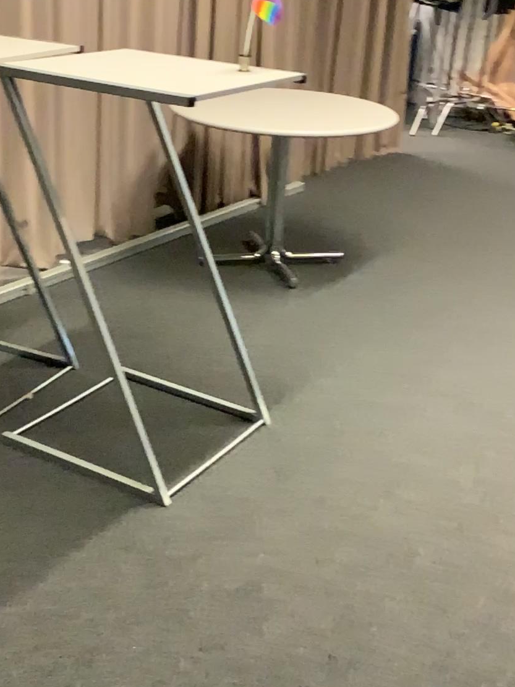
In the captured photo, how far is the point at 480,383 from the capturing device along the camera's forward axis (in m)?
3.55

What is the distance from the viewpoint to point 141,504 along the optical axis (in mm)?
2664

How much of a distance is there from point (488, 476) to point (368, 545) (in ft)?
1.84

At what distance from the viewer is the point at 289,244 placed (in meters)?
4.81

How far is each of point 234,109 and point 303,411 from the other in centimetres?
103

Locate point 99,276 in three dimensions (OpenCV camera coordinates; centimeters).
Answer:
(-69, -29, 425)

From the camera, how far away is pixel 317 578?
2.44 metres

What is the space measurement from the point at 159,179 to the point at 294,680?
3.15 meters

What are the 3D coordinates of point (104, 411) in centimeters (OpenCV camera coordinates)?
(-49, 21, 312)

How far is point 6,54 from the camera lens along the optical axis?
2.45 metres

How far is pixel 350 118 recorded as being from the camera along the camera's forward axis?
3.12m

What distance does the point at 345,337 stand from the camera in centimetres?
383

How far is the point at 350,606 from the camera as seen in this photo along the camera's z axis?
235 cm

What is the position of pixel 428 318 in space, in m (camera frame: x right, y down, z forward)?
(0.70, -0.10, 4.07)

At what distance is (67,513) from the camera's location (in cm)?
259
